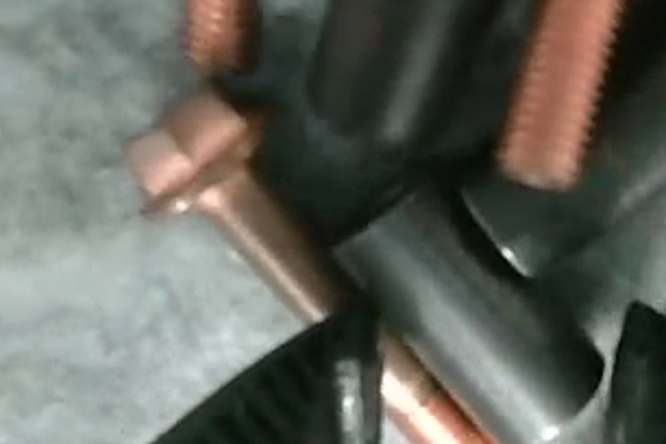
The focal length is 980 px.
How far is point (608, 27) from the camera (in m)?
0.095
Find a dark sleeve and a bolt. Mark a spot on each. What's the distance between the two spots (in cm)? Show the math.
Dark sleeve: pixel (471, 334), depth ≈ 11.2 cm
Bolt: pixel (275, 231), depth ≈ 11.6 cm
Difference across the image ≈ 2.6 cm
Depth difference = 11.6 - 11.2 = 0.4 cm
Total distance = sqrt(difference across the image^2 + depth difference^2) = sqrt(2.6^2 + 0.4^2) = 2.6 cm
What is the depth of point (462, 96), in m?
0.113
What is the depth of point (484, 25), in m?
0.101
